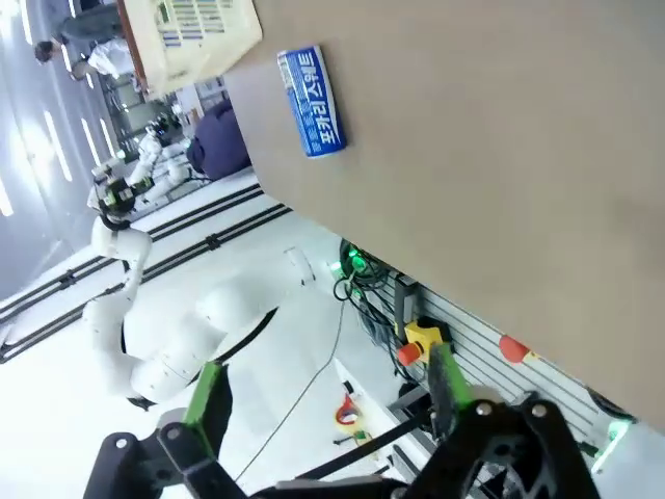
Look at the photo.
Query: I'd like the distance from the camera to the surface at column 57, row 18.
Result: approx. 359.5 centimeters
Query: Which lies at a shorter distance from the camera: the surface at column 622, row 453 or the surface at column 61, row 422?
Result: the surface at column 622, row 453
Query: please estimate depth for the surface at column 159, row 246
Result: approx. 141.9 centimeters
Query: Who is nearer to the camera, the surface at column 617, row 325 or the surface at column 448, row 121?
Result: the surface at column 617, row 325
